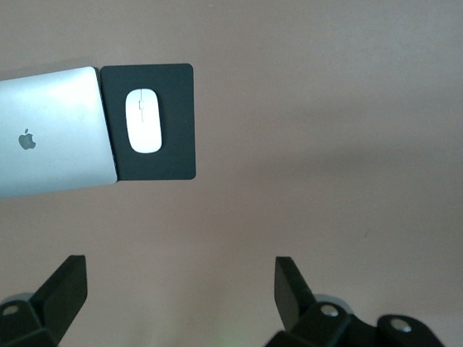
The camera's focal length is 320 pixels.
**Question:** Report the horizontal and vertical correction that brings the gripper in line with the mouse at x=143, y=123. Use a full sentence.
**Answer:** Before approaching the mouse at x=143, y=123, the arm must first move 0.092 meters to the left and 0.076 meters up.

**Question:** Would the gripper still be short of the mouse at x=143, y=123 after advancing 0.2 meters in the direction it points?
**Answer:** yes

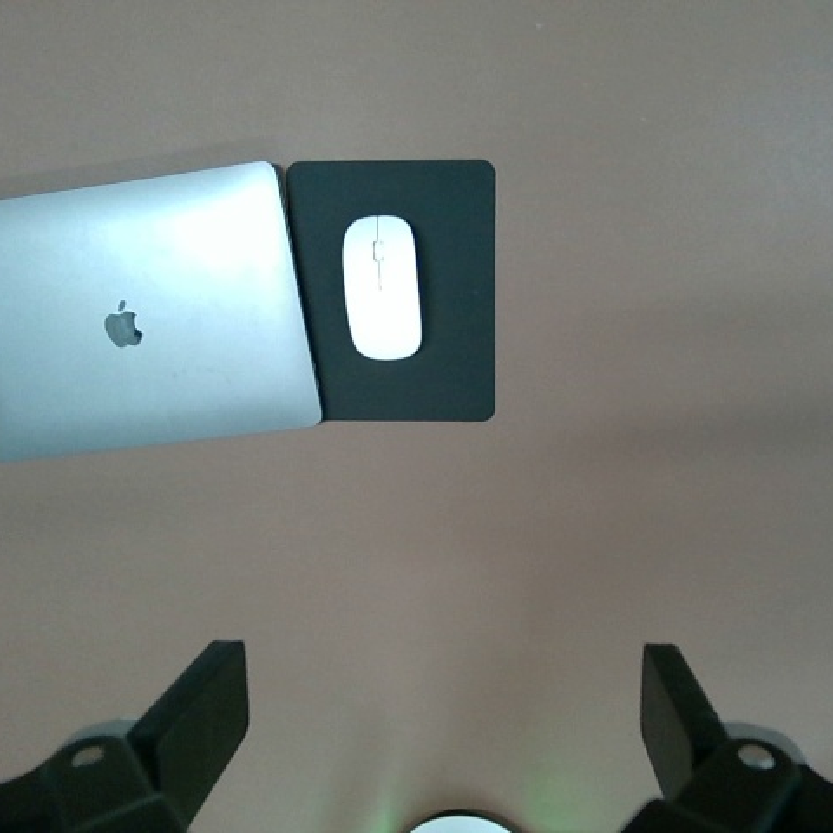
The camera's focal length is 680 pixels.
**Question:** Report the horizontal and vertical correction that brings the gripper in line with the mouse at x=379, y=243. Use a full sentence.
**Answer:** Before approaching the mouse at x=379, y=243, the arm must first move 0.075 meters to the left and 0.171 meters up.

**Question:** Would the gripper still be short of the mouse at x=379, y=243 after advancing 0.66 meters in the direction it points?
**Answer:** no

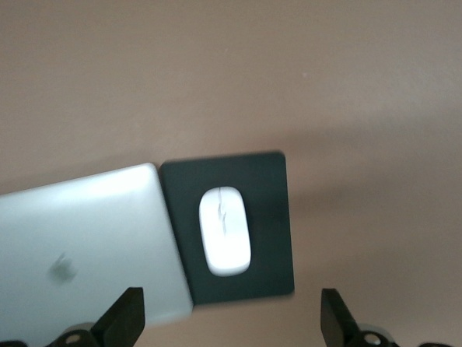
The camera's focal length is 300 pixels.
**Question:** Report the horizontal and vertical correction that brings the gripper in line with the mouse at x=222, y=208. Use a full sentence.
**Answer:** Before approaching the mouse at x=222, y=208, the arm must first move 0.028 meters to the left and 0.018 meters up.

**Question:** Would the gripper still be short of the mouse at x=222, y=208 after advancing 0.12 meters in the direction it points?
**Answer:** yes

